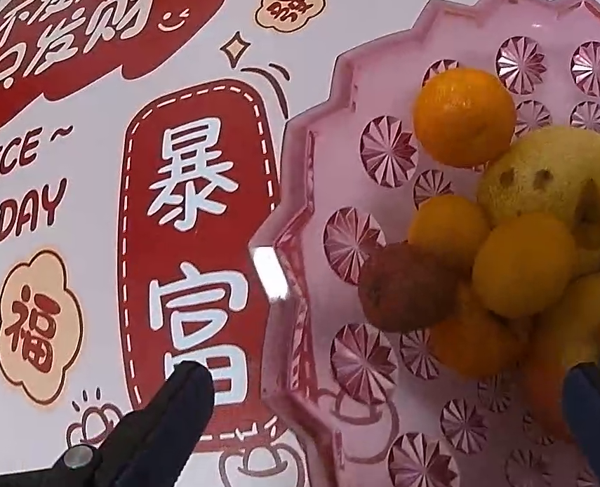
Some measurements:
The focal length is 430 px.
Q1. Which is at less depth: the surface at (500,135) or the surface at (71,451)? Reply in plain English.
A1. Checking the surface at (500,135) against the surface at (71,451), the one with less depth is the surface at (71,451).

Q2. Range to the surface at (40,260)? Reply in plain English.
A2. The depth of the surface at (40,260) is 0.236 metres.

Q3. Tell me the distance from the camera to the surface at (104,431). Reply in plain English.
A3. Along the camera's viewing axis, the surface at (104,431) is 0.193 metres out.

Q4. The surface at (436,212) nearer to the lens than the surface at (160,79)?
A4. yes

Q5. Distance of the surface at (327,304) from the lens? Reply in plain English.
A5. From where the picture was taken, the surface at (327,304) is about 0.138 metres away.

